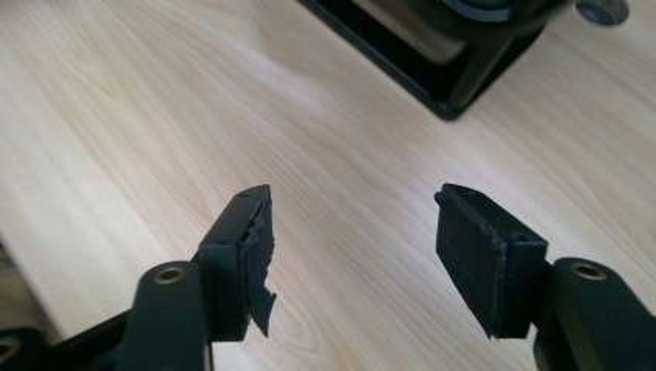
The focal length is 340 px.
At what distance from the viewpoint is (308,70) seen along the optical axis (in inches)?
11.34

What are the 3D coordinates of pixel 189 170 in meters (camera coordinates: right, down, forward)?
(-0.108, -0.011, 0.262)

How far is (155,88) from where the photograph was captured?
284 mm

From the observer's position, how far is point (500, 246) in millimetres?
69

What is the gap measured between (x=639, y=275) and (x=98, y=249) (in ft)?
1.28

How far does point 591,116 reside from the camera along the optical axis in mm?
273

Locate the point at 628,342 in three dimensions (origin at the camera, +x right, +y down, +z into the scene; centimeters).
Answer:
(4.5, 2.3, 5.0)

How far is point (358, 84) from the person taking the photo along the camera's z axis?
283 millimetres

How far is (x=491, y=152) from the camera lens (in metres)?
0.27

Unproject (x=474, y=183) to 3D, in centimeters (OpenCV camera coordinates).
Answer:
(11.2, -0.2, 25.7)

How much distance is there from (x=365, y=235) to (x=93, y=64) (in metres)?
0.28

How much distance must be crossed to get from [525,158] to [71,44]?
0.40 meters

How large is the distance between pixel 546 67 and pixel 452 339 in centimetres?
23.9

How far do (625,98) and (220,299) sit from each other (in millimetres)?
355

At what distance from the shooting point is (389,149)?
26.6 centimetres

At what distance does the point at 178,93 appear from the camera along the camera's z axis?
11.13 inches

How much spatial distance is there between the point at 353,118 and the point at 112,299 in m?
0.22

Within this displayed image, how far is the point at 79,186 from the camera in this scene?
0.850 feet
